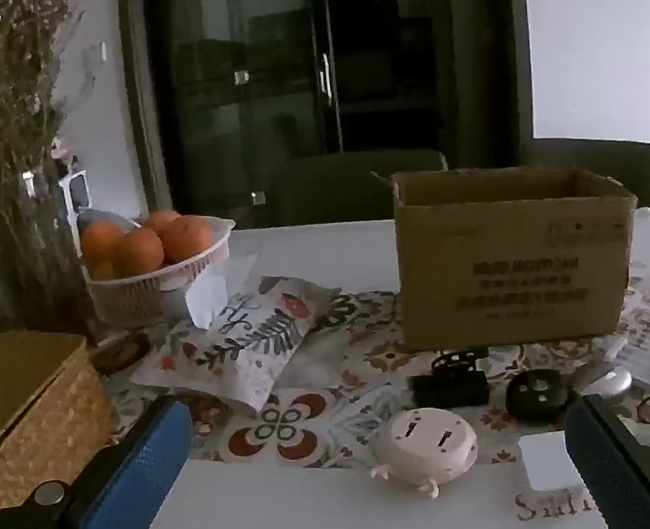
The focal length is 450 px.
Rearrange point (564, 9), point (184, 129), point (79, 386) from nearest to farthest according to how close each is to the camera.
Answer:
1. point (79, 386)
2. point (564, 9)
3. point (184, 129)

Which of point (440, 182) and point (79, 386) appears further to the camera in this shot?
point (440, 182)

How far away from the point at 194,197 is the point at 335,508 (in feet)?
5.882

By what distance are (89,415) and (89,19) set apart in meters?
1.855

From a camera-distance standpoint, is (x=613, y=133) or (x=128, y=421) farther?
(x=613, y=133)

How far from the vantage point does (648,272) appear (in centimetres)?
50.6

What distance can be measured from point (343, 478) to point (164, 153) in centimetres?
180.8

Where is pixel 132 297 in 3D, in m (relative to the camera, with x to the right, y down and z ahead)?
(-0.246, 0.041, 0.540)

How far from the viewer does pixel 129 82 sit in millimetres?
1628

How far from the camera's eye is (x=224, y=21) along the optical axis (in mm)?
1589

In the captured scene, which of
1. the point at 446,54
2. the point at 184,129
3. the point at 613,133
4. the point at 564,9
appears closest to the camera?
the point at 564,9

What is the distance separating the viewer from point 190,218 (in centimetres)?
59.8

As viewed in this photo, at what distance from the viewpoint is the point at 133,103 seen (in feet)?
5.457

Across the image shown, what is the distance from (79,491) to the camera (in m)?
0.069

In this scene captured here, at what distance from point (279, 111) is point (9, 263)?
4.719ft

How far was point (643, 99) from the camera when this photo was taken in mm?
1317

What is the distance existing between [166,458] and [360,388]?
0.324 metres

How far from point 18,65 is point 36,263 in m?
0.213

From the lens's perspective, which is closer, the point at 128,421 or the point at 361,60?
the point at 128,421

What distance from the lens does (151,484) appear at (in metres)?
0.087

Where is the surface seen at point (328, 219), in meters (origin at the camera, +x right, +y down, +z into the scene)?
(0.006, -0.090, 0.909)

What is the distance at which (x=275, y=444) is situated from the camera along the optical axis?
0.352 metres

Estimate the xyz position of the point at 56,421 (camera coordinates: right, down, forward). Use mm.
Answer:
(-222, 124, 306)
